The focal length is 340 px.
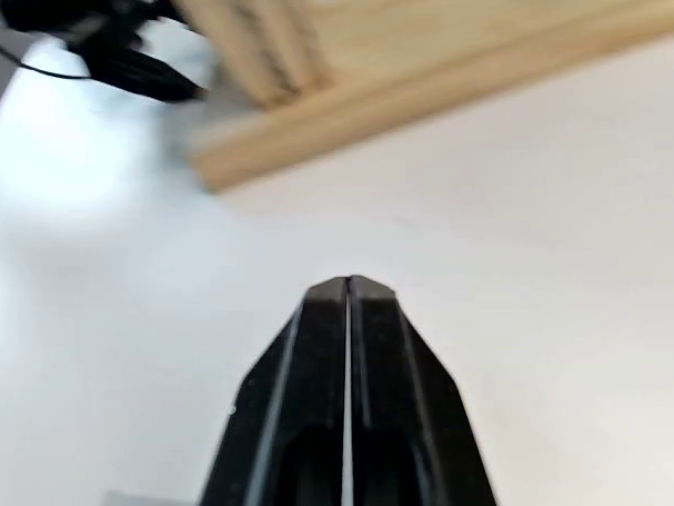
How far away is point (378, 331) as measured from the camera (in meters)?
0.07

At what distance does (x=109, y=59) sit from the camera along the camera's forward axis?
237 millimetres

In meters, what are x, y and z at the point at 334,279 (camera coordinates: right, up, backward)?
(-0.001, -0.007, -0.087)

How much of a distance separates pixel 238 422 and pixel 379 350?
2.8cm

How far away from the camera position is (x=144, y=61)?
0.792 ft

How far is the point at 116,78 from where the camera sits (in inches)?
9.46

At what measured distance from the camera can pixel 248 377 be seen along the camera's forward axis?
63 millimetres

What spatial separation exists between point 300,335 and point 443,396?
0.096 ft

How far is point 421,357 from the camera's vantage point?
64 mm

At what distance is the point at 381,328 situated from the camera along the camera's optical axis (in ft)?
0.22

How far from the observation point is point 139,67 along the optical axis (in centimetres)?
23.8

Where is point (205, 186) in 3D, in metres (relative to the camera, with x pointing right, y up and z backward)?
(-0.078, 0.039, -0.204)

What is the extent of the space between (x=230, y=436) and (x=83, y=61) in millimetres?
288

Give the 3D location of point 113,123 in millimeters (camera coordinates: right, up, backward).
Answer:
(-187, 107, -291)

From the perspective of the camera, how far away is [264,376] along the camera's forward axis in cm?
6.2
